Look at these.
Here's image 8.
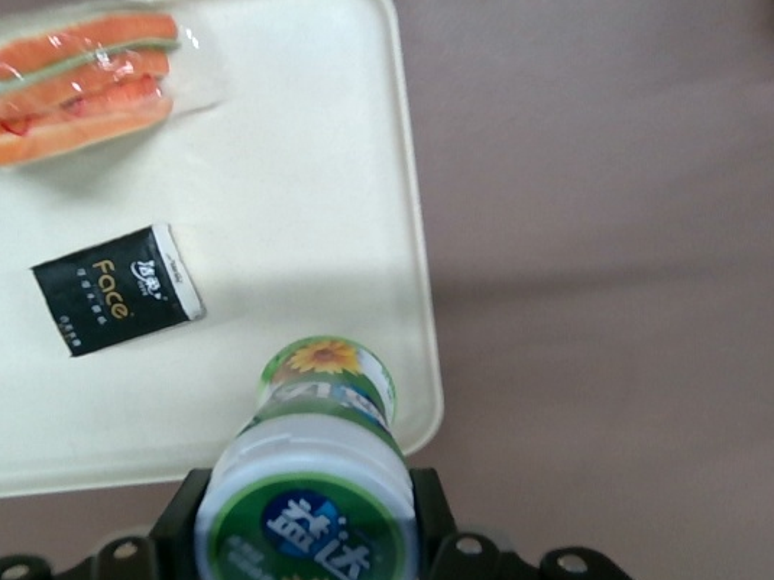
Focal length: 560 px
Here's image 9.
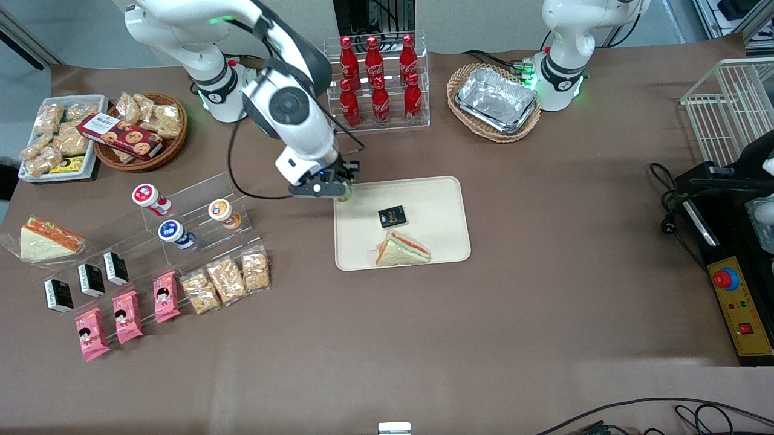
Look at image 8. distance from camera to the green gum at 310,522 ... 5 inches.
